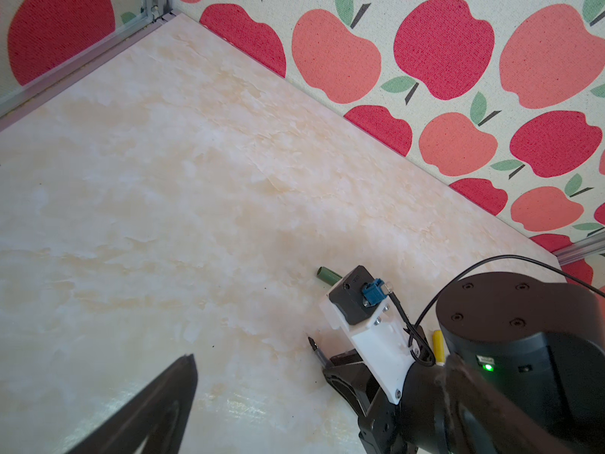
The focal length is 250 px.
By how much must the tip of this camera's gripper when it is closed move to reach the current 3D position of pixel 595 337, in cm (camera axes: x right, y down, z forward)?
(11.8, -0.5, 0.5)

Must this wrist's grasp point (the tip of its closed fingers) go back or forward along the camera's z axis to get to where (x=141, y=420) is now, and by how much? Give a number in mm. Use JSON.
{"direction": "back", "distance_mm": 24}

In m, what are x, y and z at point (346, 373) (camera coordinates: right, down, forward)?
(0.042, 0.127, 0.236)

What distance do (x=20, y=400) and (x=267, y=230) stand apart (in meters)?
0.240

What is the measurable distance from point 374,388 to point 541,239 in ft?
2.807

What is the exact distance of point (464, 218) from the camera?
1.916ft

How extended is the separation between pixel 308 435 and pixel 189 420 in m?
0.114

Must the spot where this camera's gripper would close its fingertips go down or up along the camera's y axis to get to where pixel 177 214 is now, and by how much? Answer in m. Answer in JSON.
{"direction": "up", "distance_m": 0.063}

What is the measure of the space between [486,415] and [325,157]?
430mm

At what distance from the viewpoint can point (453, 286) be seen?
162 millimetres

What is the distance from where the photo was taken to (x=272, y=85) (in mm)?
493

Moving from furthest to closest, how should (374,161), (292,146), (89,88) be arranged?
(374,161)
(292,146)
(89,88)

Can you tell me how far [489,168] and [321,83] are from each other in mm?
460

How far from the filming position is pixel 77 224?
0.259 m

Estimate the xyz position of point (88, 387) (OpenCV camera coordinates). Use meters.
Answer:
(-0.166, 0.117, 0.213)

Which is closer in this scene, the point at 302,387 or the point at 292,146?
the point at 302,387

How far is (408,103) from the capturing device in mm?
538

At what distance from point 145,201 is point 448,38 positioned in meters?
0.552

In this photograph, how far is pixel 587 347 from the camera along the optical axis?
100mm

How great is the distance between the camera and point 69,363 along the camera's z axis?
0.705 ft

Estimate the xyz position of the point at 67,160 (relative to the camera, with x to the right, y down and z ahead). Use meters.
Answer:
(-0.244, -0.065, 0.281)

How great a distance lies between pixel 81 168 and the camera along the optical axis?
28.3cm

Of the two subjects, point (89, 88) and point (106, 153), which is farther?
point (89, 88)

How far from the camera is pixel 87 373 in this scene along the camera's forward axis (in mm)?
216

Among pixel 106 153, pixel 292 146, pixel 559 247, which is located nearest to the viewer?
pixel 106 153

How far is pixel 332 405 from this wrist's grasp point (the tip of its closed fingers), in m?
0.229

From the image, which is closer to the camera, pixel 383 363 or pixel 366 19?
pixel 383 363
